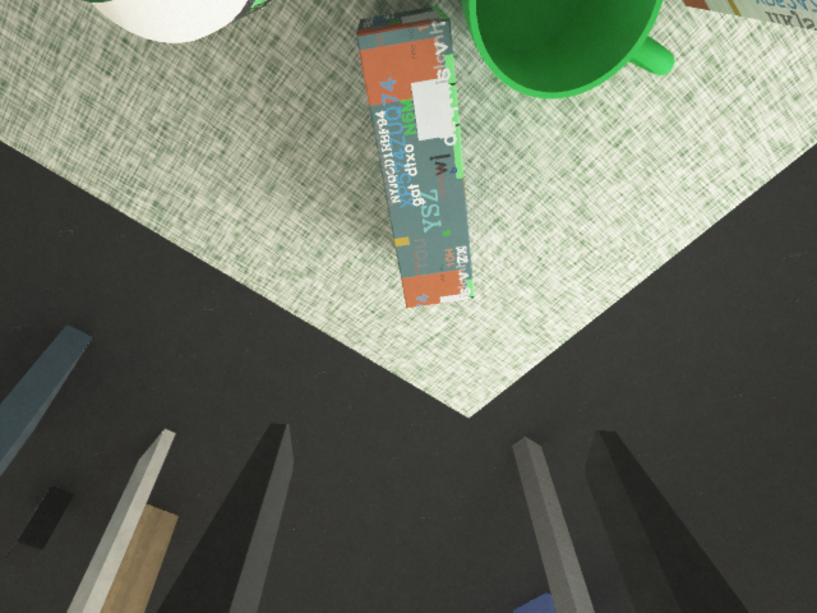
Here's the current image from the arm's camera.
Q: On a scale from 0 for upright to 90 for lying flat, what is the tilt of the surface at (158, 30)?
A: 30°
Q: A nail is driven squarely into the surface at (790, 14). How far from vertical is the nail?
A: 90°
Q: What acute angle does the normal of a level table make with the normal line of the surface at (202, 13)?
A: 60°
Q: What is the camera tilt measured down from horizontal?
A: 55°
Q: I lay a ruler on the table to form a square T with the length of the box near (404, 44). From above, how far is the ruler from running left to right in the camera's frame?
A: 5°
